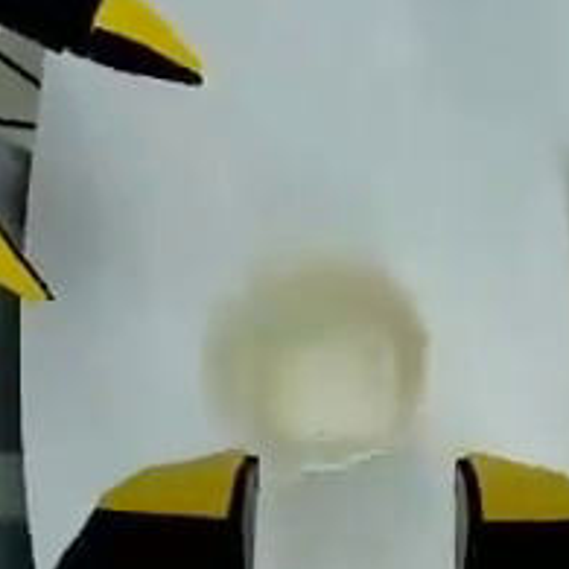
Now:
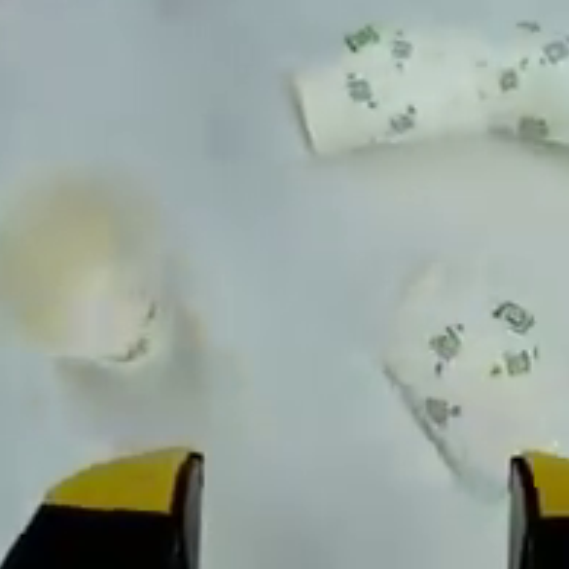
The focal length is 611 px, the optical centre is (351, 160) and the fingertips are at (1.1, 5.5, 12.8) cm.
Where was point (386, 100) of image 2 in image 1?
out of view
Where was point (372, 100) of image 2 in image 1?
out of view
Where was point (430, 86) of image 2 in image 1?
out of view
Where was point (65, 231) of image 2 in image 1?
[322, 319]
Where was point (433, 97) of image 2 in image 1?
out of view
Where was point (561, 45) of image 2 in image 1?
out of view
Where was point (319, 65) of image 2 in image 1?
out of view
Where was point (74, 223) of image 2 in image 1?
[335, 315]
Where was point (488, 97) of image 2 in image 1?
out of view
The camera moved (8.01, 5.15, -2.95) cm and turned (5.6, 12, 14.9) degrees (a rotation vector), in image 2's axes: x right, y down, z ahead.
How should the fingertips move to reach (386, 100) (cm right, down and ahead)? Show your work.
In image 1: out of view, so can't triangulate
Depth by eye ≈ 28.2 cm
Right of the camera = (x - centre x) × depth / focal length = (386 - 351) × 28.2 / 611 = 1.6 cm
Down from the camera = (y - centre y) × depth / focal length = (100 - 160) × 28.2 / 611 = -2.8 cm
Offset = (right, down, depth) - fingertips = (1.6, -2.8, 28.2) - (1.1, 5.5, 12.8) = (0.5, -8.3, 15.4) cm
Is that point where the fingertips would close? no
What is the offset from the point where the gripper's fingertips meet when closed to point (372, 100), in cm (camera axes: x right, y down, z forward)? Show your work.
In image 1: out of view, so can't triangulate
Depth by eye ≈ 28.2 cm
Right of the camera = (x - centre x) × depth / focal length = (372 - 351) × 28.2 / 611 = 1.0 cm
Down from the camera = (y - centre y) × depth / focal length = (100 - 160) × 28.2 / 611 = -2.8 cm
Offset = (right, down, depth) - fingertips = (1.0, -2.8, 28.2) - (1.1, 5.5, 12.8) = (-0.1, -8.3, 15.4) cm
Is that point where the fingertips would close? no
